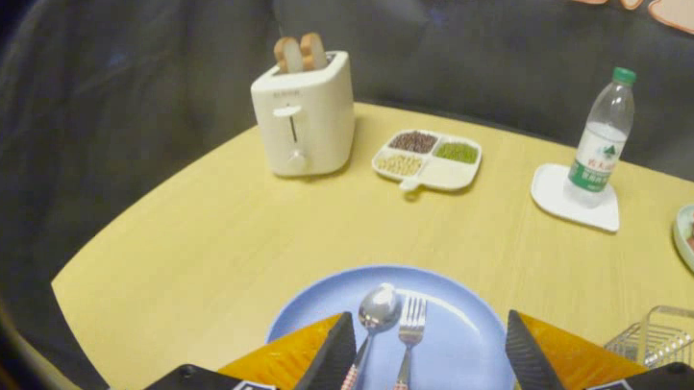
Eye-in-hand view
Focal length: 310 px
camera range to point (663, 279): 22.6 cm
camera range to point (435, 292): 28.1 cm
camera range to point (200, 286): 34.2 cm
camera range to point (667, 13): 23.9 cm
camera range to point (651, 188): 36.6 cm
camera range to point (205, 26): 65.0 cm
